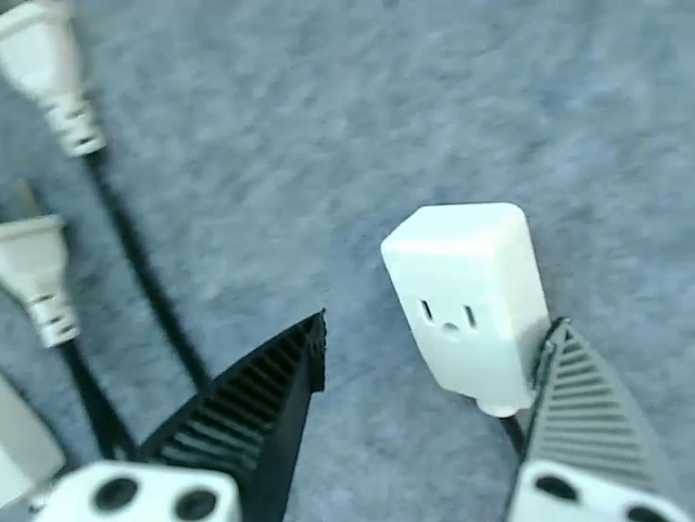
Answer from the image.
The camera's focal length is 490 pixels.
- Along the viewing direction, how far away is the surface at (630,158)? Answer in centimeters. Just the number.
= 11.6
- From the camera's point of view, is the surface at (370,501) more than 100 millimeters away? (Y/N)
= Y
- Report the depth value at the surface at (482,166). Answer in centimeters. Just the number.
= 12.3
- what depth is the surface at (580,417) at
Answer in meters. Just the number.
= 0.089
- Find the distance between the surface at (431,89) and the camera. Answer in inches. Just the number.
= 4.7
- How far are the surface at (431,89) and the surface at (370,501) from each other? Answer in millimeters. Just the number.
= 130
